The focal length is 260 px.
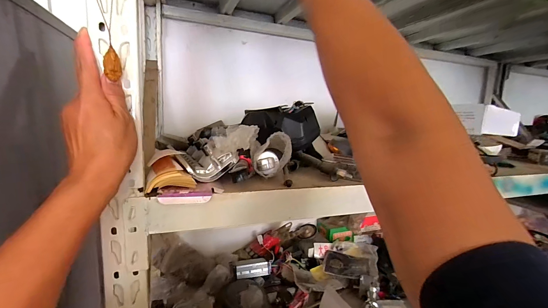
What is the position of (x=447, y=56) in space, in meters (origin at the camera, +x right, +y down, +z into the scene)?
(0.782, -0.442, 1.174)

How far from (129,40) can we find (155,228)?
9.14 inches

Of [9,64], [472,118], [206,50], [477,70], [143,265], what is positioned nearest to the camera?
[143,265]

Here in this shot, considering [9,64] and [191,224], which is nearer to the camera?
[191,224]

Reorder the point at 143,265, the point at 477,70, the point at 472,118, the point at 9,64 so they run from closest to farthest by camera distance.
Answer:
the point at 143,265 → the point at 472,118 → the point at 9,64 → the point at 477,70

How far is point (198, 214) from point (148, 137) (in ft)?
1.07

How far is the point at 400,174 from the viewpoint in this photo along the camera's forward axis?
19.7 cm

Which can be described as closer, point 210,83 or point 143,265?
point 143,265

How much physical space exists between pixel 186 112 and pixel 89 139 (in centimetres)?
58.0

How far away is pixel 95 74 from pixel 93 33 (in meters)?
0.05

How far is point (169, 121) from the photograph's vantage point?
31.27 inches

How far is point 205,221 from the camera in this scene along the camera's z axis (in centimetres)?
36.1

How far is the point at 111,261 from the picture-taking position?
32.9 centimetres

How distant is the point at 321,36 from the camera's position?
0.26m

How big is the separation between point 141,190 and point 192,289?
58.6 centimetres

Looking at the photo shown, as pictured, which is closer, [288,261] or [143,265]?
[143,265]

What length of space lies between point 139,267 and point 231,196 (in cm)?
14.8

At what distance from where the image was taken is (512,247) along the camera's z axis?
0.16m

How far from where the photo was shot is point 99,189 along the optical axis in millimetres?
257

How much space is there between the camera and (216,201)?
0.36 metres

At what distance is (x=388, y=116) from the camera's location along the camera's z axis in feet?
0.70

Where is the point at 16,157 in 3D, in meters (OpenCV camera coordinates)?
(-0.582, 0.008, 0.588)

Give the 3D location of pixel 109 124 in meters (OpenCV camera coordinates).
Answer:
(-0.171, -0.031, 0.271)
